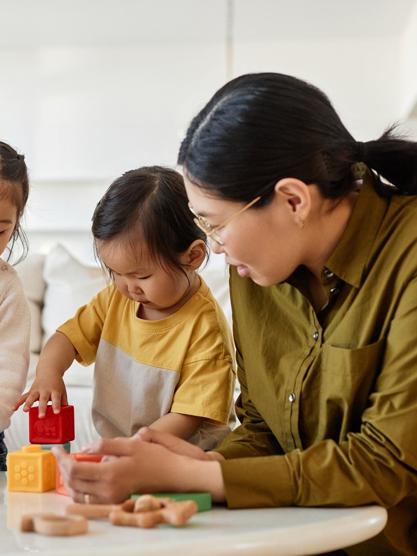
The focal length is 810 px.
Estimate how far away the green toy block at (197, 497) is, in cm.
93.1
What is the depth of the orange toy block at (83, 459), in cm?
101.7
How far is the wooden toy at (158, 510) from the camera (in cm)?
83.7
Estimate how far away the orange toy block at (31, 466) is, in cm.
110.6
